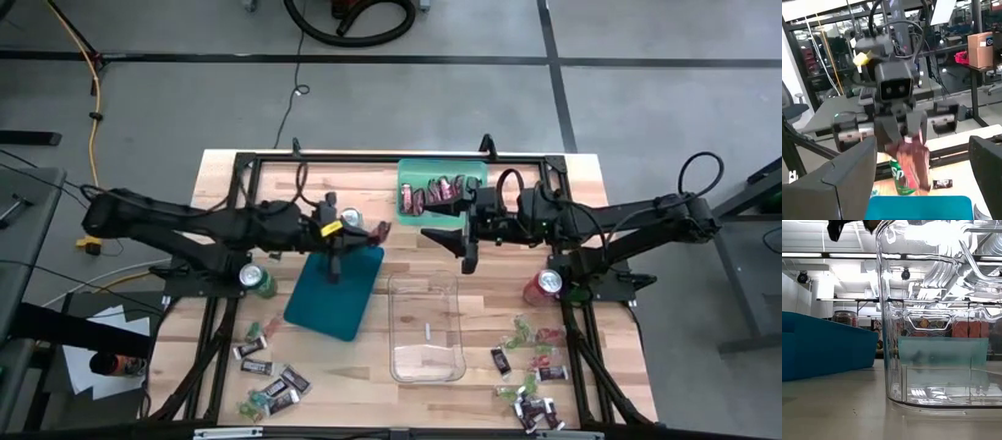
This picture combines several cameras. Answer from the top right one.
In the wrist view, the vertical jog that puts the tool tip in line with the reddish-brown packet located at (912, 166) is 7 centimetres down.
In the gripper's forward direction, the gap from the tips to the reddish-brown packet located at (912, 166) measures 7 centimetres.
